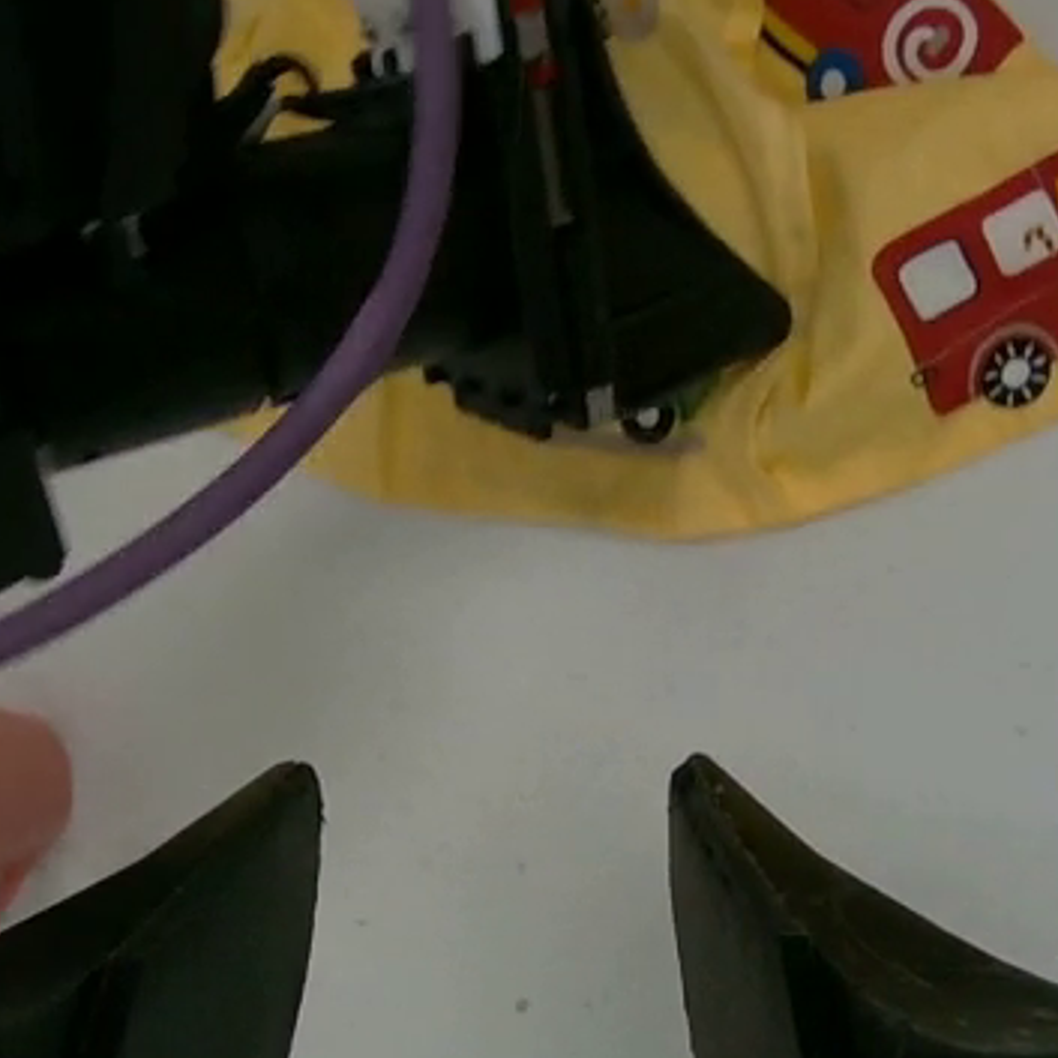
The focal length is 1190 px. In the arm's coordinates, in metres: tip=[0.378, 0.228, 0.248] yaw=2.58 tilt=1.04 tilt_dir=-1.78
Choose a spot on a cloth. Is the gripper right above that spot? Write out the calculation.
Cloth: at (990, 235)
Spot straight below the gripper: (905, 744)
Gap right in the image ≈ 0.031 m
Gap up in the image ≈ 0.135 m
Image right, in the arm's axes = (cos(yaw), sin(yaw)) = (cos(2.58), sin(2.58)) = (-0.846, 0.533)
Image up, in the arm's axes = (-sin(yaw), cos(yaw)) = (-0.533, -0.846)
Move = gap right * image right + gap up * image up = 0.031 * (-0.846, 0.533) + 0.135 * (-0.533, -0.846) = (-0.098, -0.098) m
New position = tip + move = (0.378, 0.228) + (-0.098, -0.098) = (0.280, 0.130) m
Length of the move = sqrt((-0.098)^2 + (-0.098)^2) = 0.139 m
Lined up (within 0.02 m)? 0.139 >= 0.02, so no
